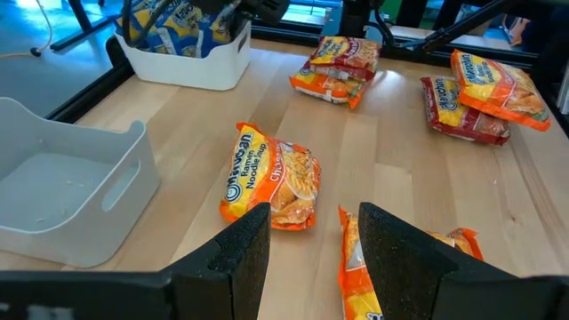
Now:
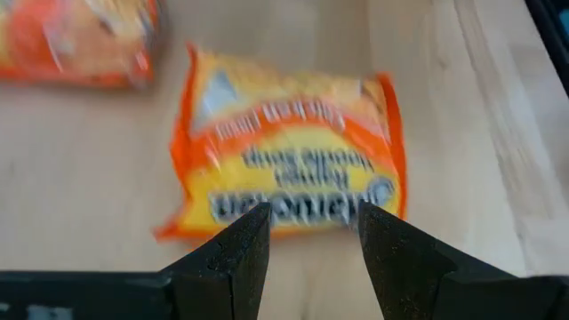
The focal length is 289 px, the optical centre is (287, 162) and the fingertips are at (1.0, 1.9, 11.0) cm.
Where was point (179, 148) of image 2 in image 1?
[341, 278]
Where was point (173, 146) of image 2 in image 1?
[338, 276]
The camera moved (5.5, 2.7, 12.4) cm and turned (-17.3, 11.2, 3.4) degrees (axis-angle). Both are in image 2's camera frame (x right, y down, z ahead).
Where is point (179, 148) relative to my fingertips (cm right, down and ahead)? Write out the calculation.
In image 1: (341, 278)
Lens distortion: small
Without the rotation = (341, 278) rotated by (17.3, -11.2, -3.4) degrees = (286, 182)
Shift in x = 286 - 179 = 107 px
Pixels from centre = 286 - 287 = -1 px
Depth = (focal length · move right - pixels from centre · move ahead) / shift = (289 · 5.5 - (-1) · 12.4) / 107 = (1589.5 - (-12.4)) / 107 = 1601.9 / 107 = 15.0 cm
Right of the camera = (x - centre x) · depth / focal length = (179 - 287) · 15.0 / 289 = -5.6 cm
Down from the camera = (y - centre y) · depth / focal length = (148 - 162) · 15.0 / 289 = -0.7 cm
From the fingertips = (right, down, depth) - fingertips = (-5.6, -0.7, 15.0) - (1.0, 1.9, 11.0) = (-6.6, -2.6, 4.0) cm
Would closing now pinch that exact spot? no
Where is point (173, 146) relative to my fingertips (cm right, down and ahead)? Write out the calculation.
In image 1: (338, 276)
Lens distortion: small
Without the rotation = (338, 276) rotated by (17.3, -11.2, -3.4) degrees = (283, 181)
Shift in x = 283 - 173 = 110 px
Pixels from centre = 283 - 287 = -4 px
Depth = (focal length · move right - pixels from centre · move ahead) / shift = (289 · 5.5 - (-4) · 12.4) / 110 = (1589.5 - (-49.6)) / 110 = 1639.1 / 110 = 14.9 cm
Right of the camera = (x - centre x) · depth / focal length = (173 - 287) · 14.9 / 289 = -5.9 cm
Down from the camera = (y - centre y) · depth / focal length = (146 - 162) · 14.9 / 289 = -0.8 cm
From the fingertips = (right, down, depth) - fingertips = (-5.9, -0.8, 14.9) - (1.0, 1.9, 11.0) = (-6.9, -2.7, 3.9) cm
Would closing now pinch that exact spot? no
